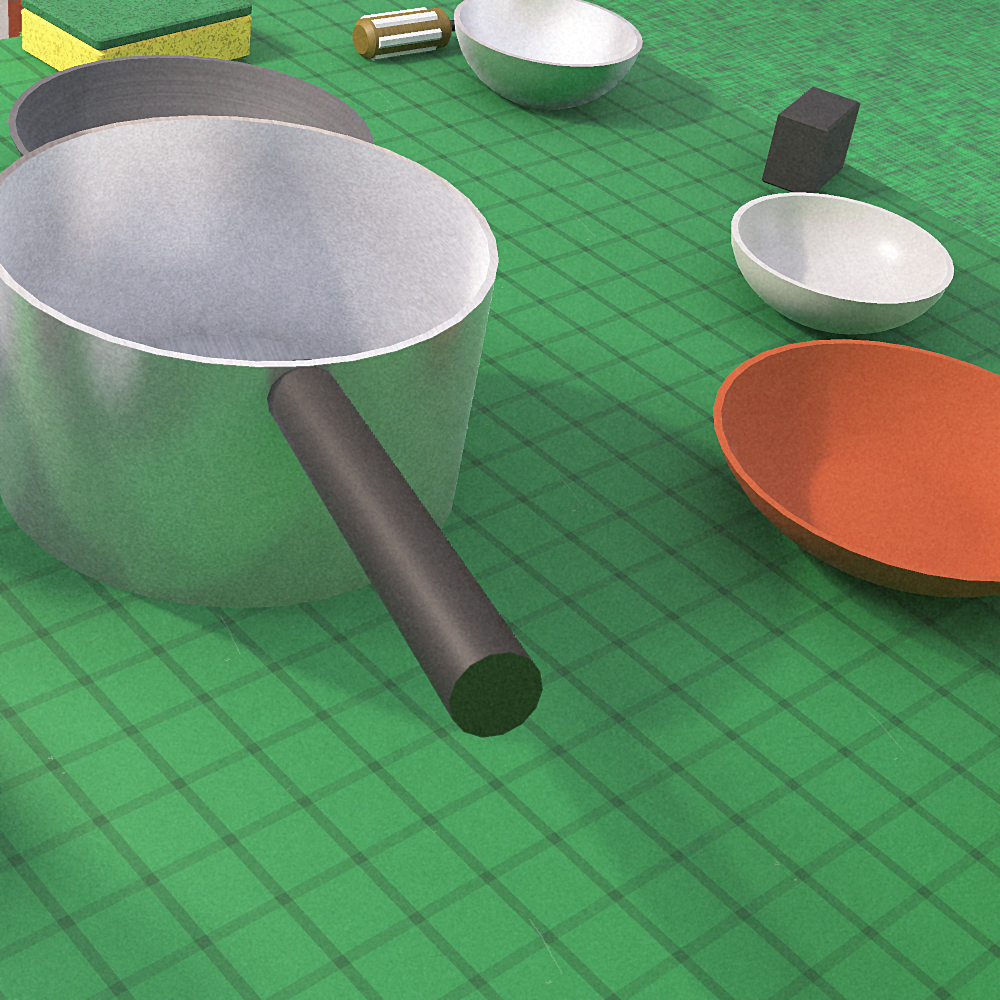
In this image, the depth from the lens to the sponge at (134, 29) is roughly 86 cm.
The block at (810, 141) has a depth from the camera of 87 cm.
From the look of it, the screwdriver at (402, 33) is 94 cm from the camera.
